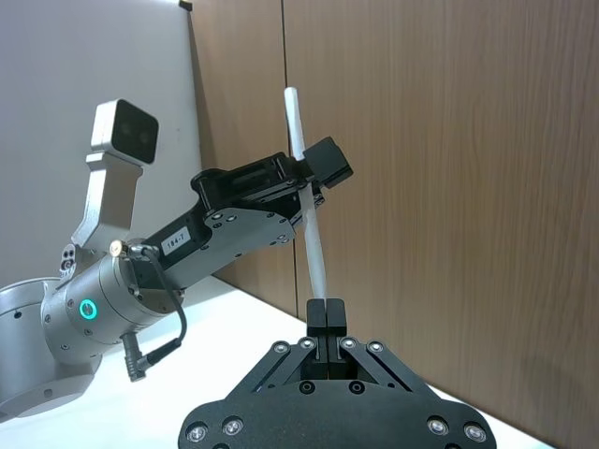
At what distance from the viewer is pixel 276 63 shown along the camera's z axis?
669 millimetres

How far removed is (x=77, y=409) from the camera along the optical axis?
52.0cm

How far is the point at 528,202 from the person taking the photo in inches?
15.01

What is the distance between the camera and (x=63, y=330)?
235 mm

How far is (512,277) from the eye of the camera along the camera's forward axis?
1.337 feet

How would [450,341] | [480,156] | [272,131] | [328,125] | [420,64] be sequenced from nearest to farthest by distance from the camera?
[480,156] → [420,64] → [450,341] → [328,125] → [272,131]

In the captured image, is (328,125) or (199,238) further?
(328,125)

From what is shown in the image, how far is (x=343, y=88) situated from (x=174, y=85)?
0.56 meters

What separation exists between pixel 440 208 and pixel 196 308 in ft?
1.95

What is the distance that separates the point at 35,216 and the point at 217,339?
1.589ft

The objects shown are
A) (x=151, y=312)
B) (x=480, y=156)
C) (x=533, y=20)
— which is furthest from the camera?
(x=480, y=156)

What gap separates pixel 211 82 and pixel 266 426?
2.953 ft

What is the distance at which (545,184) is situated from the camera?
366mm

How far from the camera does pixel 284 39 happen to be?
2.102 ft

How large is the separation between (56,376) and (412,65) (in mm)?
477

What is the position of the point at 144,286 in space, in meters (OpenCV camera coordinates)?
(-0.098, 0.039, 0.229)

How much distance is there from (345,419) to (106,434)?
511 mm

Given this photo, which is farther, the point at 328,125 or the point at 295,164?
the point at 328,125

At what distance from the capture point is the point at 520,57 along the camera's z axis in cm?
36.2

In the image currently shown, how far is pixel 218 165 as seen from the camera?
924mm

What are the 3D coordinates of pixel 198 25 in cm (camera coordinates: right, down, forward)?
(-24.5, -47.7, 87.5)

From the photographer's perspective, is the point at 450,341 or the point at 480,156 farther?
the point at 450,341

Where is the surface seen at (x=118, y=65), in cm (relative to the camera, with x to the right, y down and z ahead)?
(-42.0, -36.7, 83.7)
